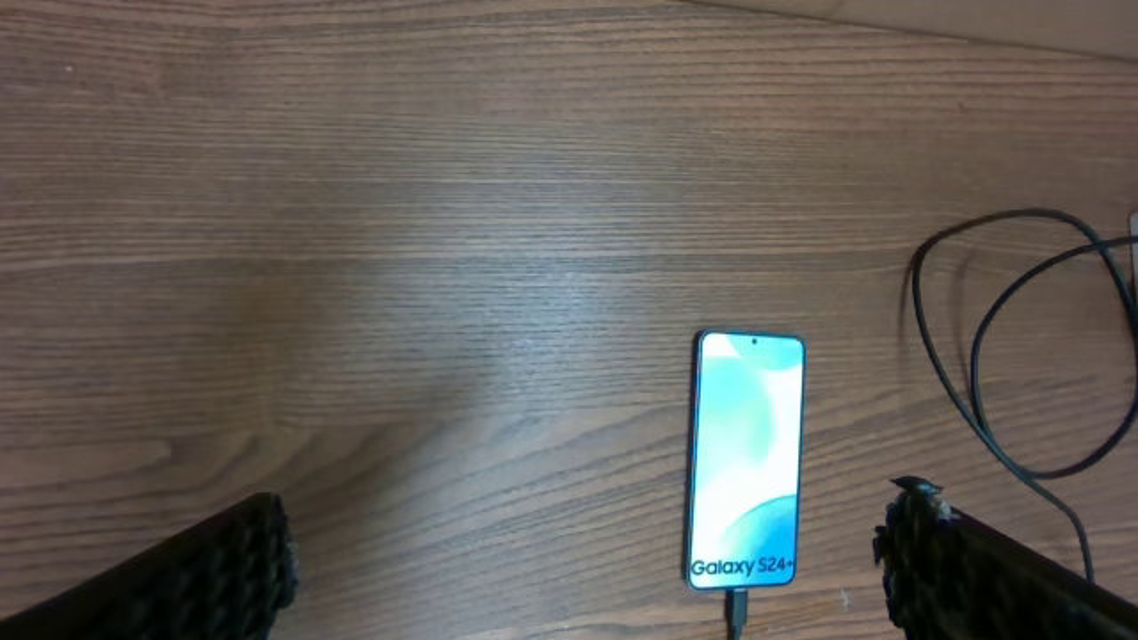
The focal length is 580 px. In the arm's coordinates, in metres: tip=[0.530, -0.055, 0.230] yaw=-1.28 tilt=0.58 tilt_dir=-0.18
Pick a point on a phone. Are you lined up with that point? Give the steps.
Phone: at (749, 381)
Going straight down, the gripper lands at: (447, 403)
Offset right in the picture ≈ 0.183 m
Offset up in the picture ≈ 0.012 m
Picture right, in the arm's axes = (cos(yaw), sin(yaw)) = (cos(-1.28), sin(-1.28)) = (0.287, -0.958)
Picture up, in the arm's axes = (-sin(yaw), cos(yaw)) = (0.958, 0.287)
Move = offset right * picture right + offset up * picture up = 0.183 * (0.287, -0.958) + 0.012 * (0.958, 0.287) = (0.064, -0.172) m
Goal = tip + move = (0.530, -0.055) + (0.064, -0.172) = (0.594, -0.227) m
Distance to move = sqrt(0.064^2 + (-0.172)^2) = 0.184 m
Lined up (within 0.02 m)? 0.184 >= 0.02, so no
